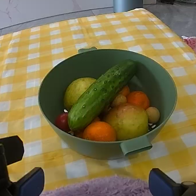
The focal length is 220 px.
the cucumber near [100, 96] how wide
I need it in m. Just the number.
0.037
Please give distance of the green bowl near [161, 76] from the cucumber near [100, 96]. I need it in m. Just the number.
0.126
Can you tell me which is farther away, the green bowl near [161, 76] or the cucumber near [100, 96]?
green bowl
